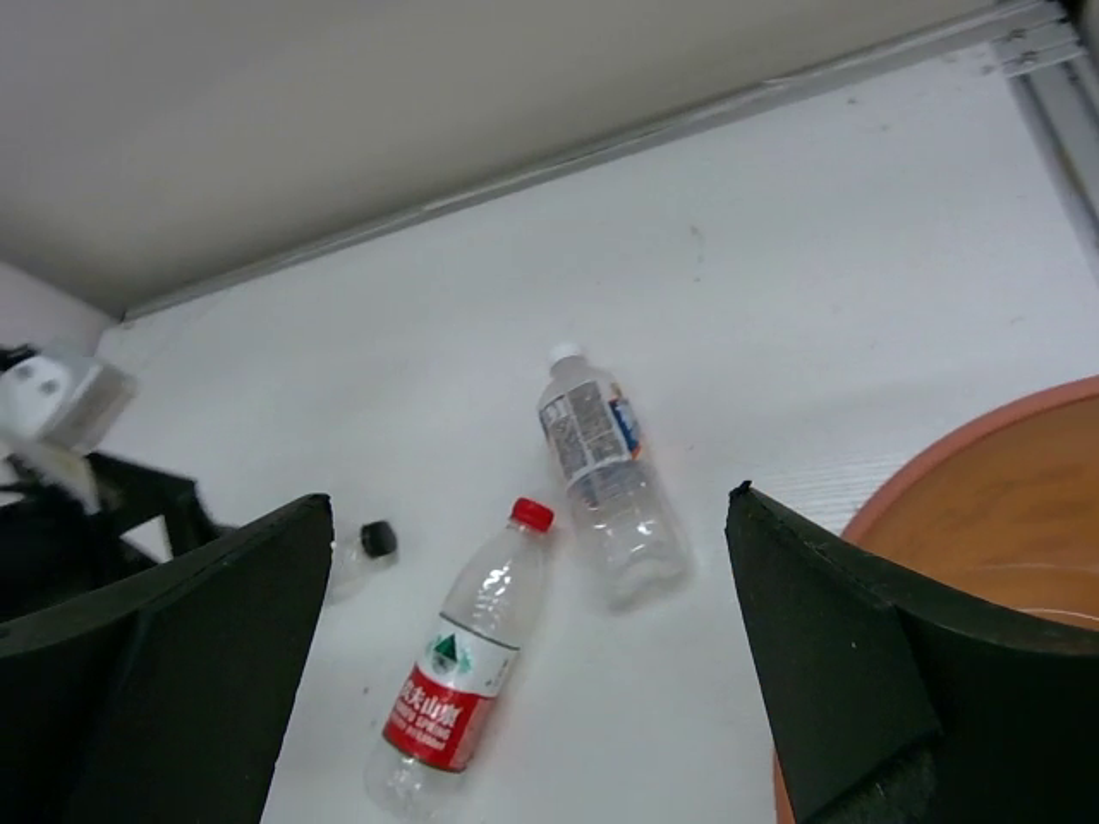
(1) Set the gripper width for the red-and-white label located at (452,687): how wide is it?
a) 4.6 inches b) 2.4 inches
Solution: b) 2.4 inches
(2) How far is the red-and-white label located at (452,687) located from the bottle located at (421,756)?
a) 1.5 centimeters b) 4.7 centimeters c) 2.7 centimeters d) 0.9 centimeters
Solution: b) 4.7 centimeters
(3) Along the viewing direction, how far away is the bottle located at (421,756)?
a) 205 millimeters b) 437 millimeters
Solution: b) 437 millimeters
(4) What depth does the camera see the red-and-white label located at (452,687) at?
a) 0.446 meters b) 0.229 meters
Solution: a) 0.446 meters
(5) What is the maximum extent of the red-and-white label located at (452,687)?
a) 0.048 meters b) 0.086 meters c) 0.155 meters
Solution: b) 0.086 meters
